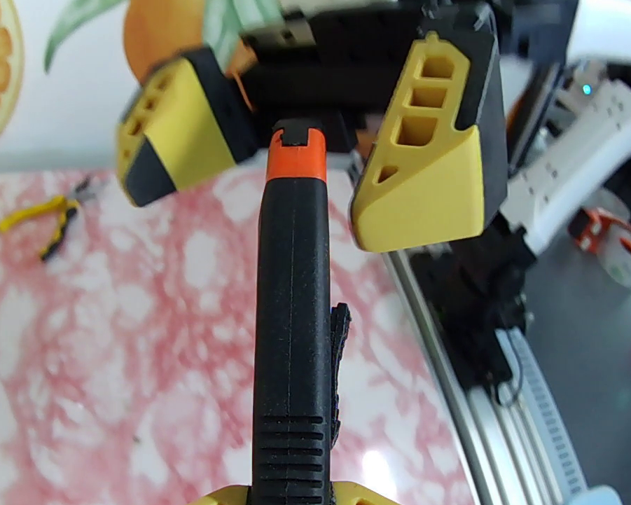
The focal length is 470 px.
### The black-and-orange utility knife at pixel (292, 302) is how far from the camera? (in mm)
94 mm

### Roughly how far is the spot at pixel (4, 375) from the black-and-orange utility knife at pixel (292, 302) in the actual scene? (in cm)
40.3 cm

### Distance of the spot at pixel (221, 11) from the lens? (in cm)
52.8 cm

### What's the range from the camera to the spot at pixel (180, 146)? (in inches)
7.1 in

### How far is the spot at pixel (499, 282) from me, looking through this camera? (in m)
0.435 m

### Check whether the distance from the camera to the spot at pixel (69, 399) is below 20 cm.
No

